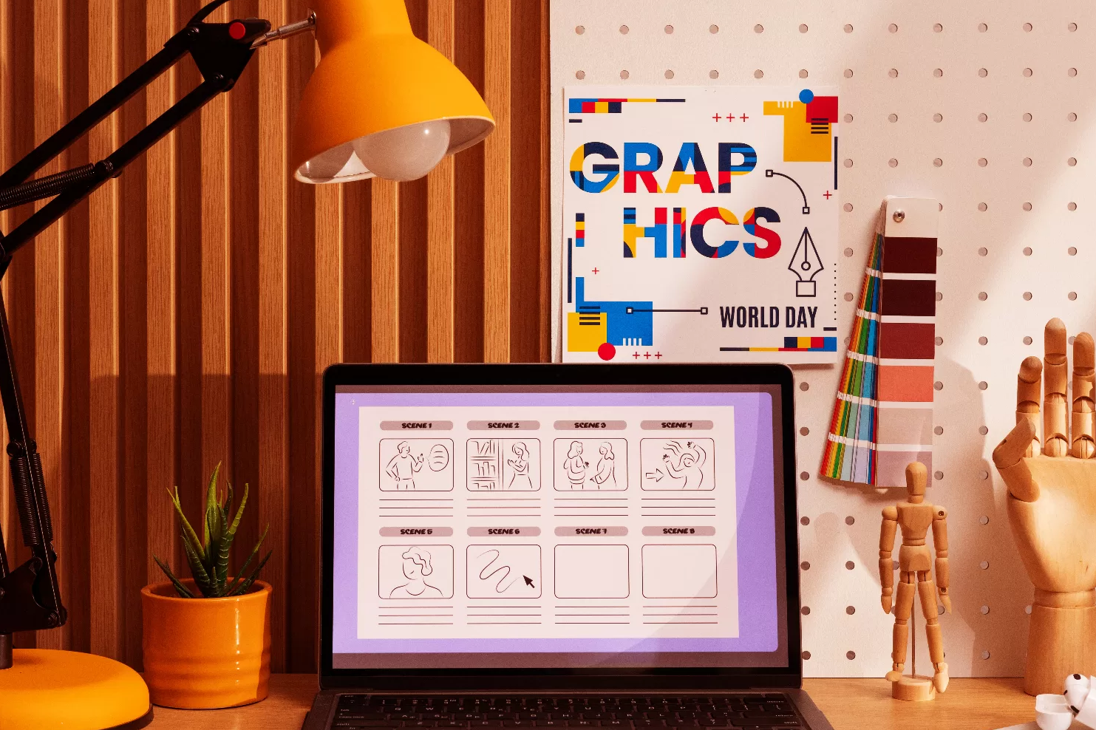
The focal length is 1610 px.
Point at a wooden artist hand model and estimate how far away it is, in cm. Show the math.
Position in the image: (1065, 502)
Endpoints: (1059, 688), (1065, 325)
Apparent span = sqrt((1065 - 1059)**2 + (688 - 325)**2) = 363 px
Real span ~ 25.3 cm
Distance from the camera = focal length * real span / apparent span = 1610 * 25.3 / 363 = 112.2 cm
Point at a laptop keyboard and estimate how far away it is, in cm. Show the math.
Position in the image: (565, 714)
Endpoints: (335, 714), (800, 718)
Apparent span = sqrt((800 - 335)**2 + (718 - 714)**2) = 465 px
Real span ~ 29.7 cm
Distance from the camera = focal length * real span / apparent span = 1610 * 29.7 / 465 = 102.8 cm
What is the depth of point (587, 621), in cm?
109.1
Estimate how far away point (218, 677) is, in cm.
107.7
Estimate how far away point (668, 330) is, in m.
1.178
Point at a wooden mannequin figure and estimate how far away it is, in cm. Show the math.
Position in the image: (916, 581)
Endpoints: (913, 462), (918, 699)
Apparent span = sqrt((918 - 913)**2 + (699 - 462)**2) = 237 px
Real span ~ 16.4 cm
Distance from the camera = focal length * real span / apparent span = 1610 * 16.4 / 237 = 111.4 cm
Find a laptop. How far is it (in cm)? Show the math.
Position in the image: (562, 581)
Endpoints: (323, 558), (797, 607)
Apparent span = sqrt((797 - 323)**2 + (607 - 558)**2) = 477 px
Real span ~ 32.5 cm
Distance from the camera = focal length * real span / apparent span = 1610 * 32.5 / 477 = 109.7 cm
